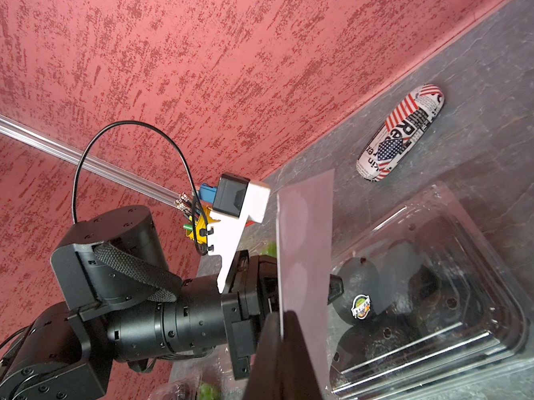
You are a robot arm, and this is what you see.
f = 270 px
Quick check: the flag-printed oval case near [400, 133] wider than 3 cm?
yes
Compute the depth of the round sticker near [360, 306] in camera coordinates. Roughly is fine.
28 cm
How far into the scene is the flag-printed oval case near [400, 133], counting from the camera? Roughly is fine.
40 cm
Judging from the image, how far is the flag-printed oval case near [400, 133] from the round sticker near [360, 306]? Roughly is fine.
24 cm
